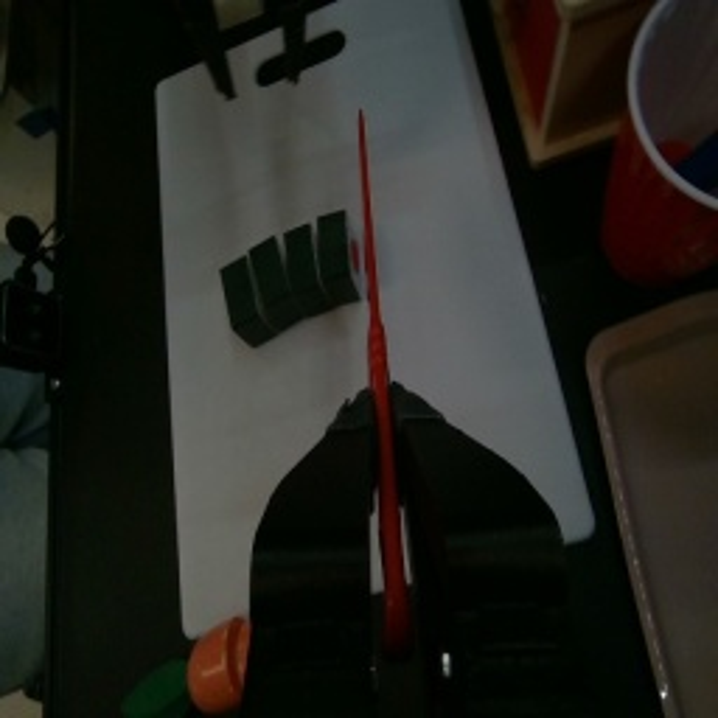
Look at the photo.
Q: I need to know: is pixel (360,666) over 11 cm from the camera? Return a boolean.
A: false
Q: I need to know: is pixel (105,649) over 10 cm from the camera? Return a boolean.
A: true
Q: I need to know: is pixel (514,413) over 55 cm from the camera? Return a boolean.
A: false
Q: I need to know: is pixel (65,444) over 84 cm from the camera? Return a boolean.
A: false
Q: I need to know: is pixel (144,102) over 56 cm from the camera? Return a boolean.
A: false
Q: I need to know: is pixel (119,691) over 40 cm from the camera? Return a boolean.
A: false
